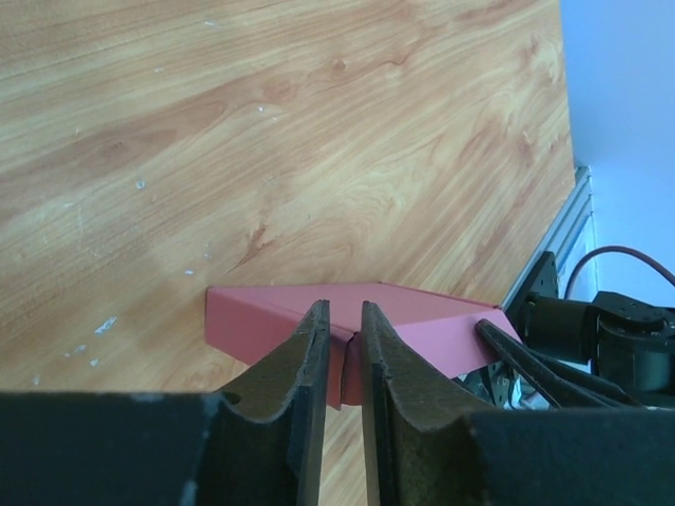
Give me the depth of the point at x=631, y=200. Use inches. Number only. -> 25.3
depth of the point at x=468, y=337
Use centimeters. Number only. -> 19.7
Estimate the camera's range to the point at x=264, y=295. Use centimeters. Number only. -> 19.7
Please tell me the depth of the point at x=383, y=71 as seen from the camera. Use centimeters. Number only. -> 28.0
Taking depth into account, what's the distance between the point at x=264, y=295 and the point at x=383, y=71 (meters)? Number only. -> 0.166
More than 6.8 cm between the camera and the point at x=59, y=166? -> yes
